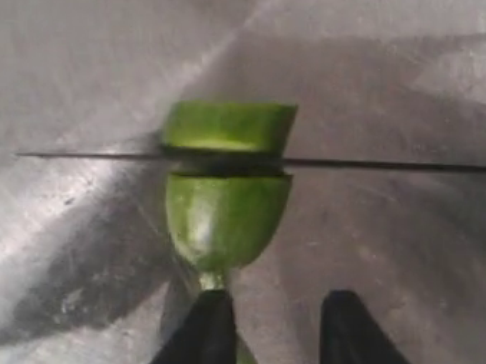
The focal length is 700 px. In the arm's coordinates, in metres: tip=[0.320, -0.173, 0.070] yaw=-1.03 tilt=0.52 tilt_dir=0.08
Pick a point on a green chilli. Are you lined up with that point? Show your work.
Green chilli: at (227, 218)
Where the gripper would land: (232, 312)
Error right in the picture ~ -0.009 m
Error up in the picture ~ 0.020 m
Picture right, in the arm's axes = (cos(yaw), sin(yaw)) = (cos(-1.03), sin(-1.03)) = (0.515, -0.857)
Picture up, in the arm's axes = (-sin(yaw), cos(yaw)) = (0.857, 0.515)
Move = error right * picture right + error up * picture up = -0.009 * (0.515, -0.857) + 0.020 * (0.857, 0.515) = (0.013, 0.018) m
Target = tip + move = (0.320, -0.173) + (0.013, 0.018) = (0.333, -0.155) m
Length of the move = sqrt(0.013**2 + 0.018**2) = 0.022 m
Lined up (within 0.02 m)? 0.022 >= 0.02, so no
